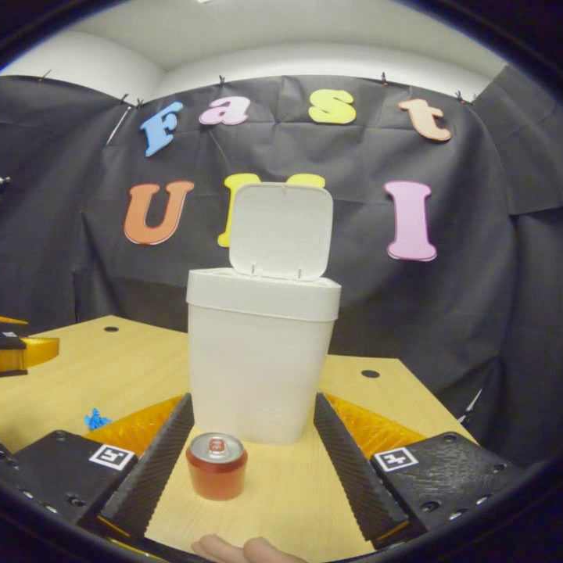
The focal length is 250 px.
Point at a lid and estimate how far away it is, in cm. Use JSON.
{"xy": [282, 212], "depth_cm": 46.0}
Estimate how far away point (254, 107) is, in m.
0.835
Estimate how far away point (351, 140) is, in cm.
73.4
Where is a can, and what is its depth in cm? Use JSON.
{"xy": [216, 452], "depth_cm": 20.5}
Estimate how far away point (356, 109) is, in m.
0.706
